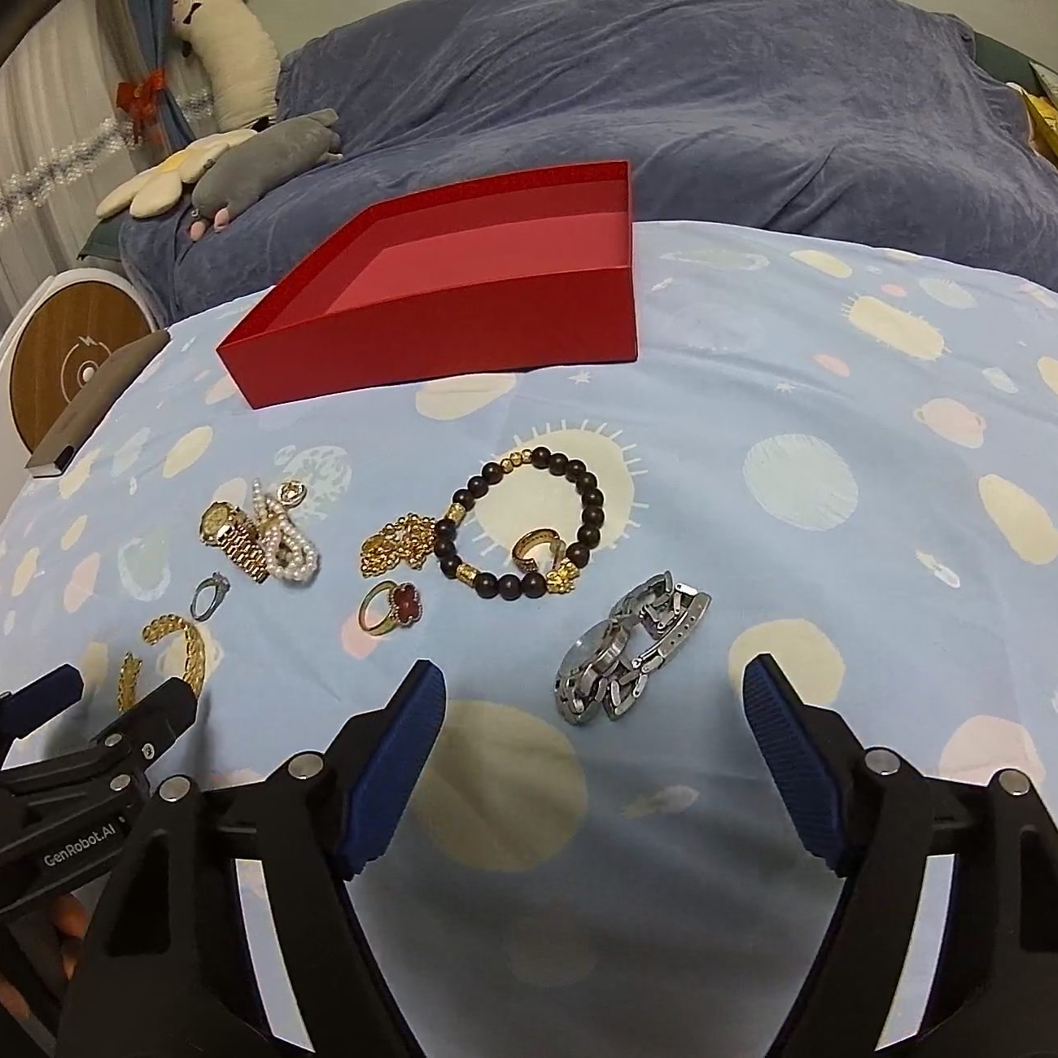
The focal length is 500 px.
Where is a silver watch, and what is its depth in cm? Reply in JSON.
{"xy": [631, 652], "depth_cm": 14.5}
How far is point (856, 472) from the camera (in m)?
0.178
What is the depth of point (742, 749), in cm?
12.4
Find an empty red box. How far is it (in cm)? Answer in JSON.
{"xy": [460, 318], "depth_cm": 21.2}
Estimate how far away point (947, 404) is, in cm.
19.8
